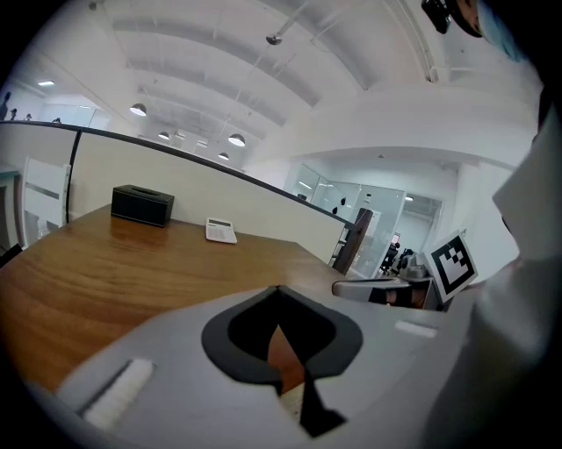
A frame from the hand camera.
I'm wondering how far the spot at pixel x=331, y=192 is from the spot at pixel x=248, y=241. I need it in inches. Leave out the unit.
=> 167.6
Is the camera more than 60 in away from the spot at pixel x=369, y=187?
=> Yep
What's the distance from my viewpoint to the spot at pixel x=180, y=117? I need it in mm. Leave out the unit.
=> 3232
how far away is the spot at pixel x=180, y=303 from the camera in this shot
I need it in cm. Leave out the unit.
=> 17.1
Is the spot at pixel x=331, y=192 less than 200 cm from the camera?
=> Nope
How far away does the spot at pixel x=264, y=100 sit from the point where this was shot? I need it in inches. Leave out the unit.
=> 112.2
